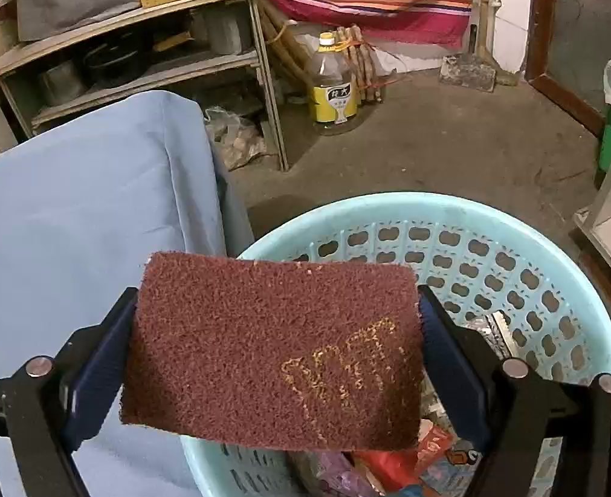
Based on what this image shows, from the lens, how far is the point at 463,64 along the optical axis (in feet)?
4.527

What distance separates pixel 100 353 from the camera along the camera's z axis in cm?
7.9

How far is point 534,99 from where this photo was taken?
4.183 feet

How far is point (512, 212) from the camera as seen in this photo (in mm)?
921

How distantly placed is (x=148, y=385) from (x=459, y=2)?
1659 millimetres

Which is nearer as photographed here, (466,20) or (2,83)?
(2,83)

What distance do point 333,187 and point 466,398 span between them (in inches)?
39.50

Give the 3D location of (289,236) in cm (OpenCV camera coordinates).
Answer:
(-1.0, -0.8, 24.0)

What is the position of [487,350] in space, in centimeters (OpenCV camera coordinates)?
(4.6, 2.7, 8.5)

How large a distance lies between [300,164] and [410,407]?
42.58 inches

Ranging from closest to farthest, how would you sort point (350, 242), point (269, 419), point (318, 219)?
point (269, 419) < point (318, 219) < point (350, 242)

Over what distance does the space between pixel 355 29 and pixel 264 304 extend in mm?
1346

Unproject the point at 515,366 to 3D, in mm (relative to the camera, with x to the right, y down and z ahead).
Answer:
(51, 30, 77)

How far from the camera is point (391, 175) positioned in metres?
1.067

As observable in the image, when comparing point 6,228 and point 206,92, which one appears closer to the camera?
point 6,228

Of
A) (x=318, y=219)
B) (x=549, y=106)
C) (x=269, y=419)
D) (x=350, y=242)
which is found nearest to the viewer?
(x=269, y=419)

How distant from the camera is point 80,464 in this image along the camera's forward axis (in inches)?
6.43

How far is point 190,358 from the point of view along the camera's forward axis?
0.095 metres

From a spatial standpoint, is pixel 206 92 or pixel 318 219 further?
pixel 206 92

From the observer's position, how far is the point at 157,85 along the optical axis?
0.867 meters

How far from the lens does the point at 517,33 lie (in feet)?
4.124

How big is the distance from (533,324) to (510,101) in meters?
1.390

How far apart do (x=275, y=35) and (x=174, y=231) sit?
101.7 cm
